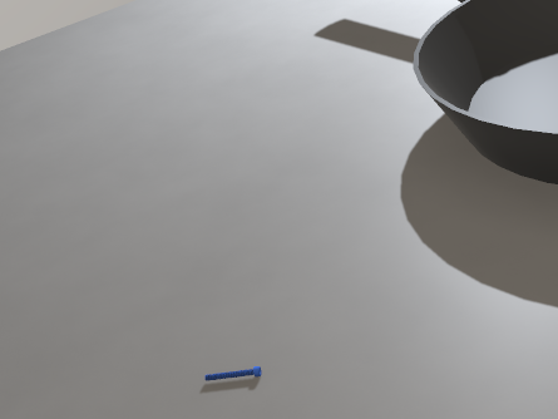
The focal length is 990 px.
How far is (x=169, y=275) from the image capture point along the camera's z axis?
20.72 inches

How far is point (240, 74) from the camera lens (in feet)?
2.419

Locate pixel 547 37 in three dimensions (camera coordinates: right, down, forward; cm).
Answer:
(17.5, -11.3, 65.2)

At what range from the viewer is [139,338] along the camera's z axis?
1.589 ft

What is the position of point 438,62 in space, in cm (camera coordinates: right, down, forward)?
(9.6, -8.9, 60.1)

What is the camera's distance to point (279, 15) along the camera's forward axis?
0.825m

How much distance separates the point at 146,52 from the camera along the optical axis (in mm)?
823

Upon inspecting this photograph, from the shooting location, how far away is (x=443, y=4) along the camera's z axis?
2.511 feet

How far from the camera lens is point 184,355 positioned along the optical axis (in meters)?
0.464

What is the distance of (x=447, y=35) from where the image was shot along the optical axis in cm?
62.0

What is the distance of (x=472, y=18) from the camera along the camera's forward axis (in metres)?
0.636

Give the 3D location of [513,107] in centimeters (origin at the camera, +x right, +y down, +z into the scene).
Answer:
(13.9, -6.1, 59.1)
